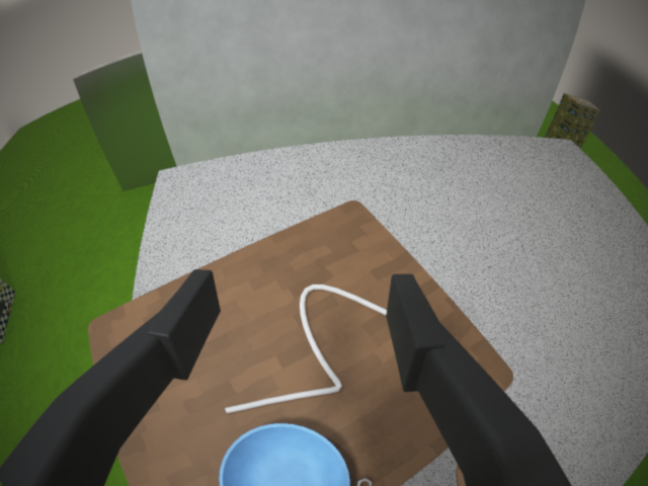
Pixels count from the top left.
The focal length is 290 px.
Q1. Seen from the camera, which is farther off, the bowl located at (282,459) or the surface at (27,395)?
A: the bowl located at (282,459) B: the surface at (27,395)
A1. B: the surface at (27,395)

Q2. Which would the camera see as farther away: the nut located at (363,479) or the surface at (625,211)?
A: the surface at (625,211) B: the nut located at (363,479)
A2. A: the surface at (625,211)

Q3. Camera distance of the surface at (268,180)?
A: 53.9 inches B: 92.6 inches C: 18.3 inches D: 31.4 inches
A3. C: 18.3 inches

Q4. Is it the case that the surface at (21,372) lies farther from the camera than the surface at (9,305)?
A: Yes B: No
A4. B: No

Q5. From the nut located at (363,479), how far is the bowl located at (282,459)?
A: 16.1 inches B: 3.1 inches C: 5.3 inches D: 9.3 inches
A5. B: 3.1 inches

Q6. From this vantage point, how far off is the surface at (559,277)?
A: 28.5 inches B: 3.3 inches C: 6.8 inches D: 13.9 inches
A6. D: 13.9 inches

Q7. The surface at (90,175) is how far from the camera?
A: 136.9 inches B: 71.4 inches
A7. B: 71.4 inches

